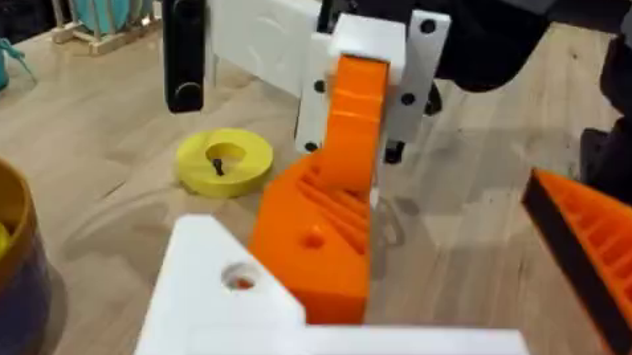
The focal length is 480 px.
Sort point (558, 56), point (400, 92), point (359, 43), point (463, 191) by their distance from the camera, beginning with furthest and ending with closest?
point (558, 56), point (463, 191), point (400, 92), point (359, 43)

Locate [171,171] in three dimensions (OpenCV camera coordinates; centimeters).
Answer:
(-13.4, -0.6, 44.4)

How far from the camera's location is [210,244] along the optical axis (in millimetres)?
139

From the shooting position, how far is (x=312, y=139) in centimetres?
27.1

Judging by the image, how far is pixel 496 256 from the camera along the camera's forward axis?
39.3 cm

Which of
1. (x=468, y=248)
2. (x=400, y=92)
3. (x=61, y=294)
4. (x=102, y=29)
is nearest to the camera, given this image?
(x=400, y=92)

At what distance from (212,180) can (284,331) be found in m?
0.325

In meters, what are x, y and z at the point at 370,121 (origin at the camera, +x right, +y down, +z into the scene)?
(0.020, -0.020, 0.175)

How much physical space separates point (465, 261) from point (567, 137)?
0.254m

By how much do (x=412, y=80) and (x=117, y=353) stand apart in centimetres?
24.1

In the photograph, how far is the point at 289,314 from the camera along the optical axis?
119 mm

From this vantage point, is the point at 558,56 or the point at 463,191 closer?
the point at 463,191

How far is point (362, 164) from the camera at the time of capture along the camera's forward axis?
6.87 inches

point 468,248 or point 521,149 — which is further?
point 521,149

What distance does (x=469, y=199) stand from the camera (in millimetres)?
446

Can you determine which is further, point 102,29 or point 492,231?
point 102,29

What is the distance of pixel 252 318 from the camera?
0.117 metres

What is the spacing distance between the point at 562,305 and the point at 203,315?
1.059ft

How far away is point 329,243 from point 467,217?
0.293 meters

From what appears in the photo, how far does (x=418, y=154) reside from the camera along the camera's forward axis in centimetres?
49.5

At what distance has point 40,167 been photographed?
43.4cm

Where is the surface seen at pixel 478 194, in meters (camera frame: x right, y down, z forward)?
(0.151, 0.015, 0.452)

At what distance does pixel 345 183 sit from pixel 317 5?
134 millimetres
